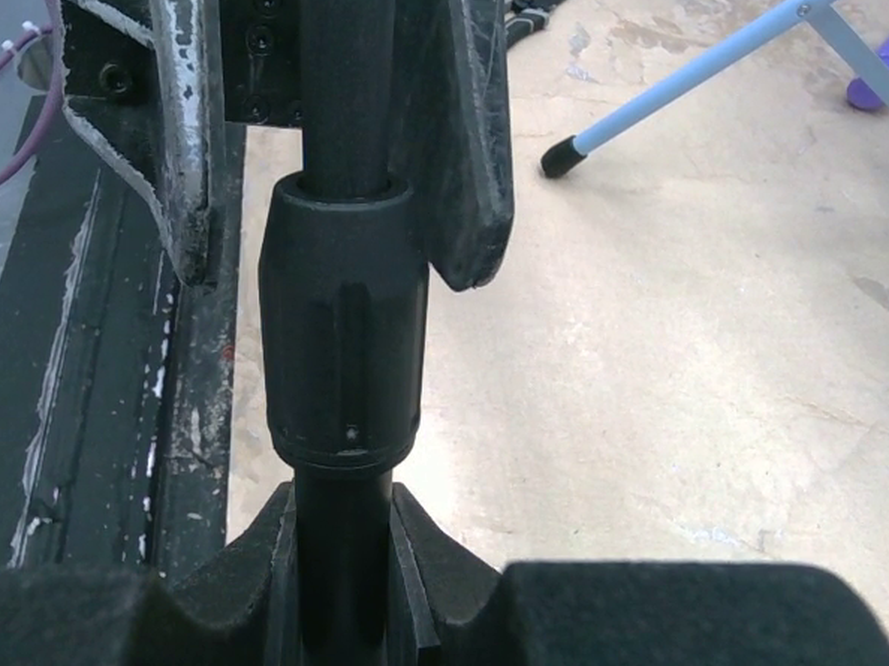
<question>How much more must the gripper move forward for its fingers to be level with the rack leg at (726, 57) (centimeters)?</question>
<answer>Close to 26.2 cm.</answer>
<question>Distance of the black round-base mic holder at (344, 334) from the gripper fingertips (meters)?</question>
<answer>My estimate: 0.067 m.</answer>
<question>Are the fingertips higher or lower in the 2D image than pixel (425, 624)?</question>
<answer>The fingertips are higher in the 2D image.</answer>
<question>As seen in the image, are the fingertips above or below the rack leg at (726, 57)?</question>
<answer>In the image, the fingertips are below the rack leg at (726, 57).</answer>
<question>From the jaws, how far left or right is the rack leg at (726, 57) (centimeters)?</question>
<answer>It comes to 20.0 cm to the right.</answer>
